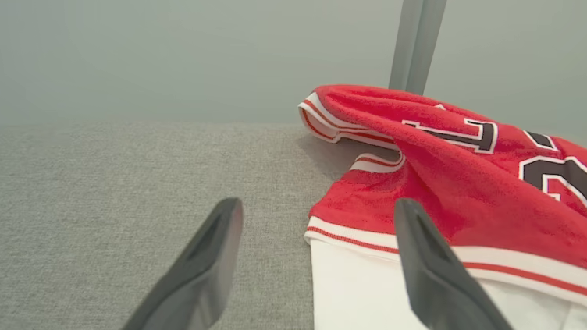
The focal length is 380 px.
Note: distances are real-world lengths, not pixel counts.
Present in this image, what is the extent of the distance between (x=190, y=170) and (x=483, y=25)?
551 millimetres

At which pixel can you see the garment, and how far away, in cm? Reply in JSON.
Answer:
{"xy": [549, 217], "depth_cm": 17.1}

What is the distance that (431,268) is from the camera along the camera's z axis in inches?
3.05

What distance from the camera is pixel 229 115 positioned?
682 millimetres

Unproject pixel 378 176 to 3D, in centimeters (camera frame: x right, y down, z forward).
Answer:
(6.0, 0.8, 26.2)

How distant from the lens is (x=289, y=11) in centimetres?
58.9

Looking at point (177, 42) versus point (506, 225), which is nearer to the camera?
point (506, 225)

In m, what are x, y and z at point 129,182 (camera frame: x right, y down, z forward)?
(-0.118, 0.013, 0.280)

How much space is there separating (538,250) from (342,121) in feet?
0.483

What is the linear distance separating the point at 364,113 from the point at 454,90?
50.4 centimetres

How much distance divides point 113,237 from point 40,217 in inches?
2.30

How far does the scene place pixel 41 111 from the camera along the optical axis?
0.669m

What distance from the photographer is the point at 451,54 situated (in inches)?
25.15

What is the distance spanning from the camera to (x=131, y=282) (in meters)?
0.204

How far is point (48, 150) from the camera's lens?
323 mm

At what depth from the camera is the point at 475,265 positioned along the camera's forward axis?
0.191 m

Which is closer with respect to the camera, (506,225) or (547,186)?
(506,225)

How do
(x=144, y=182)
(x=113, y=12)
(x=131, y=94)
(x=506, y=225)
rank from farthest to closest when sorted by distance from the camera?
(x=131, y=94) → (x=113, y=12) → (x=144, y=182) → (x=506, y=225)
